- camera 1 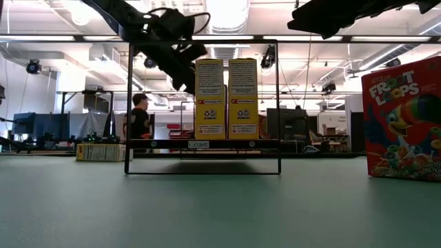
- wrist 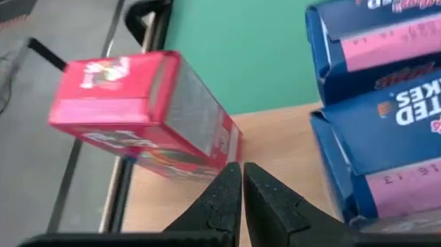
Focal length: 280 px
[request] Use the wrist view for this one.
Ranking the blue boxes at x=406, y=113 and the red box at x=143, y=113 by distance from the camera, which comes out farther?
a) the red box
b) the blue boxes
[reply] a
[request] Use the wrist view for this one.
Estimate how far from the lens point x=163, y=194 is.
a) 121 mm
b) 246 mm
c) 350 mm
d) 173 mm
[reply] b
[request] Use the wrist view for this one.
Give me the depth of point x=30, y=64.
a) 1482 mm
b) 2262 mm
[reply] b
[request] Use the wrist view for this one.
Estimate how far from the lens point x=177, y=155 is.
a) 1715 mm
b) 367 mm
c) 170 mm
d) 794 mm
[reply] c
